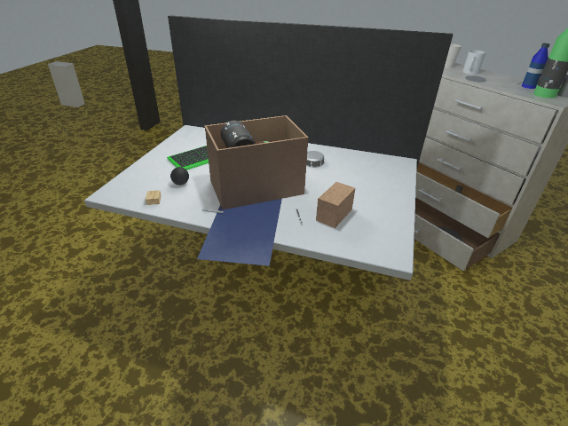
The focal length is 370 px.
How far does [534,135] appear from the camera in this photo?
1.687m

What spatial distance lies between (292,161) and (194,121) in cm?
77.4

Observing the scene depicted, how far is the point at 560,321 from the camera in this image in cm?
173.5

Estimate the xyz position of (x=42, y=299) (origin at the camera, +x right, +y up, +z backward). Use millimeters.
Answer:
(-1165, -416, -1741)

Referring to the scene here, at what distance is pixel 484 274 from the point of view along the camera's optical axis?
1968 mm

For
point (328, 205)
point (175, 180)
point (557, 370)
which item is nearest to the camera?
point (328, 205)

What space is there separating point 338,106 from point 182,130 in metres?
0.746

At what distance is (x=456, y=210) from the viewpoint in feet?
6.635

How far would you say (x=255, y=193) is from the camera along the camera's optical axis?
1249 millimetres

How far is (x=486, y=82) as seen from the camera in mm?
1859

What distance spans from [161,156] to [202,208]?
43.8cm

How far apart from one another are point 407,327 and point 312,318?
42.6 centimetres

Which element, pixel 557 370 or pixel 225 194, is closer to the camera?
pixel 225 194

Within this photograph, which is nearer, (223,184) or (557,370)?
(223,184)

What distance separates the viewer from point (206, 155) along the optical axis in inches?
59.71

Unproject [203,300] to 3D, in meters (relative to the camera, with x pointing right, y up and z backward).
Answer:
(-0.388, -0.421, -1.769)

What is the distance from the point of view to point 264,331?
1.638m
